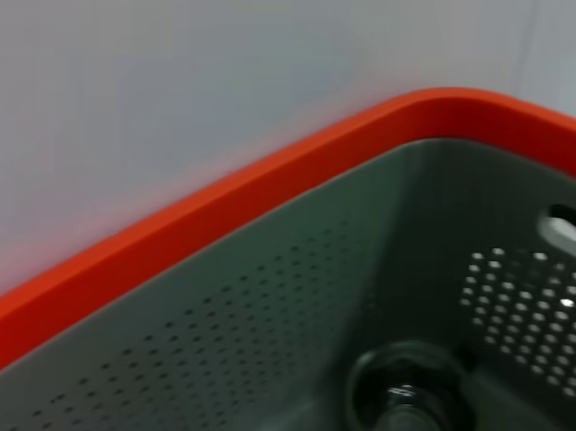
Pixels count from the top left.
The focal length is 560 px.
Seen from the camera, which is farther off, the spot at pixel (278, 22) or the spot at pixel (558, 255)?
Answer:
the spot at pixel (558, 255)
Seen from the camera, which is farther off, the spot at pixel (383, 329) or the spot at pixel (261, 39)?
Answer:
the spot at pixel (383, 329)
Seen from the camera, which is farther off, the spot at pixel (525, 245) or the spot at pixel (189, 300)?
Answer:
the spot at pixel (525, 245)
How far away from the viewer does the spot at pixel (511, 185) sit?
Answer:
about 11.1 inches
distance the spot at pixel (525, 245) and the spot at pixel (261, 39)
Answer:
about 7.2 inches
